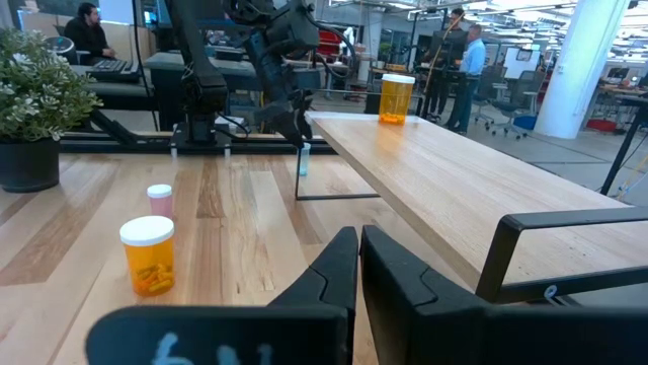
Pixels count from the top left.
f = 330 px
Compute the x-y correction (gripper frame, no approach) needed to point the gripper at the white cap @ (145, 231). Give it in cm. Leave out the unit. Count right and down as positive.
-17.7, 8.9
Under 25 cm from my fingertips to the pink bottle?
nope
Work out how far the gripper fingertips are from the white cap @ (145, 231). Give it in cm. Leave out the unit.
26.0
